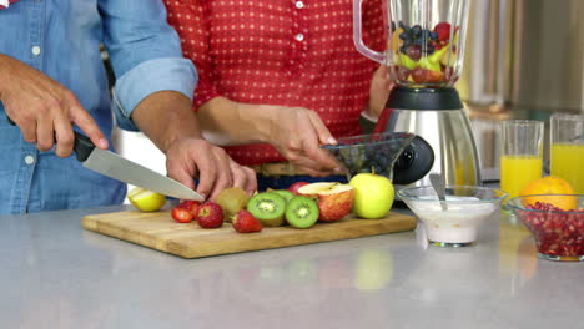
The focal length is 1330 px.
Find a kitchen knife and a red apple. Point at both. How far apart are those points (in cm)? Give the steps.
Kitchen knife: at (126, 171), depth ≈ 202.1 cm
Red apple: at (330, 200), depth ≈ 198.8 cm
Difference in the image plane ≈ 31.1 cm
Depth difference = 202.1 - 198.8 = 3.3 cm
Straight-line distance = √(difference in the image plane² + depth difference²) = √(31.1² + 3.3²) = 31.3 cm
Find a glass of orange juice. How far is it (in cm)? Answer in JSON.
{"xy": [520, 153], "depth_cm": 213.2}
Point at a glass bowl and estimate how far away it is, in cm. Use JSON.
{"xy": [453, 213], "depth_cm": 187.8}
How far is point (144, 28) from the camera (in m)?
2.355
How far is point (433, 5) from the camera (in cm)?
219.0
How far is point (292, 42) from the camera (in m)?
2.494
